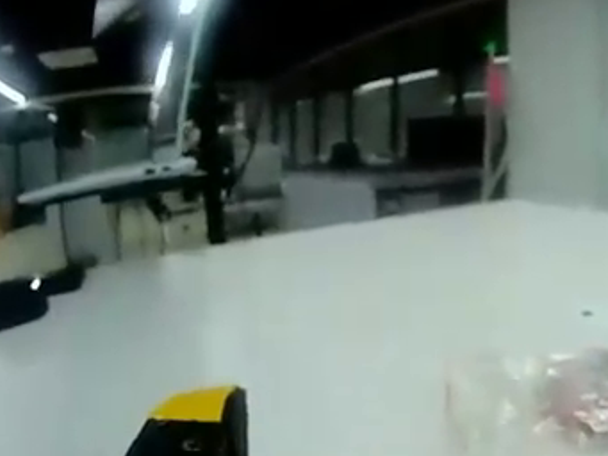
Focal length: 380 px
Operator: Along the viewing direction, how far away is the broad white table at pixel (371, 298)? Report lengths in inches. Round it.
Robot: 14 inches.
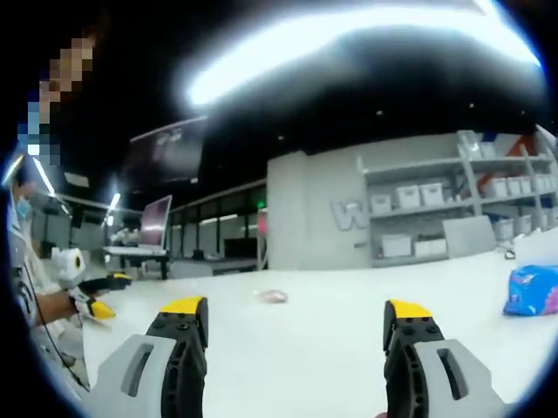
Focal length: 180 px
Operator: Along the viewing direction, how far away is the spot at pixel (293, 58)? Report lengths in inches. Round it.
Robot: 66 inches.
